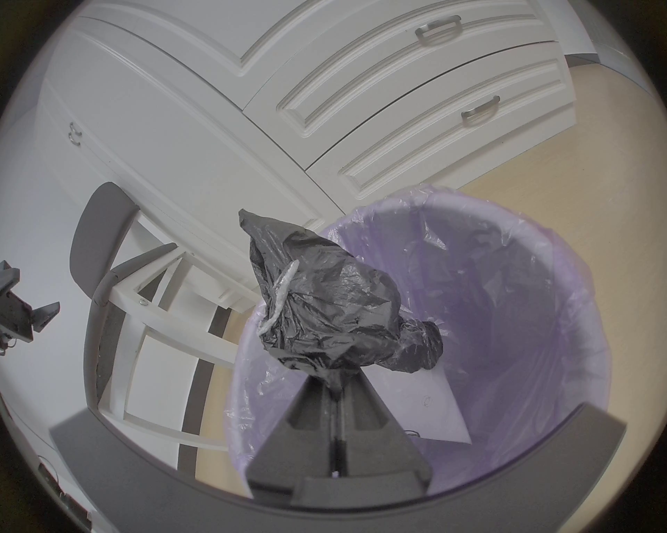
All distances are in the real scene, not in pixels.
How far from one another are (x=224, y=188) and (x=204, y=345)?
361 mm

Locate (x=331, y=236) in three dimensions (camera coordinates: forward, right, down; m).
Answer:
(0.167, -0.001, -0.029)

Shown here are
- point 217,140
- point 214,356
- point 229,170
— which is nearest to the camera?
point 214,356

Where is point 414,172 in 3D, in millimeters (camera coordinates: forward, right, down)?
(357, 184, -212)

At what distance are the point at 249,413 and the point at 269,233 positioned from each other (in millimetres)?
143

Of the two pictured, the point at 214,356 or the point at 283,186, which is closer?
the point at 214,356

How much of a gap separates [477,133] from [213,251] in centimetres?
81.2

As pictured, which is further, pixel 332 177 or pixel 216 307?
pixel 216 307

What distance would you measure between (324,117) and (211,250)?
532 mm

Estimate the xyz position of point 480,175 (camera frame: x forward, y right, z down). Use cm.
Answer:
(34.3, 37.1, -23.2)

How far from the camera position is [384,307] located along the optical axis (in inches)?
3.10

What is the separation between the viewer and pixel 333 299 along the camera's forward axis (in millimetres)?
77

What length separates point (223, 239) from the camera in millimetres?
510

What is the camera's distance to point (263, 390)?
0.13 m

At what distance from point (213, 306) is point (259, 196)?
0.90m

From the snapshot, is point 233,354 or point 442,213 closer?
point 442,213

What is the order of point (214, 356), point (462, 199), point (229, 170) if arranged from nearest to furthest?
1. point (462, 199)
2. point (214, 356)
3. point (229, 170)

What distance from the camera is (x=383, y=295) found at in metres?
0.08

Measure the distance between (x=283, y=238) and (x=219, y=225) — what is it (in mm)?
507

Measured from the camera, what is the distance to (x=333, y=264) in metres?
0.08

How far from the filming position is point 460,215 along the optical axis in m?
0.09

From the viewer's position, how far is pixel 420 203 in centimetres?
10.9

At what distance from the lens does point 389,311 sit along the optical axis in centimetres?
7.8
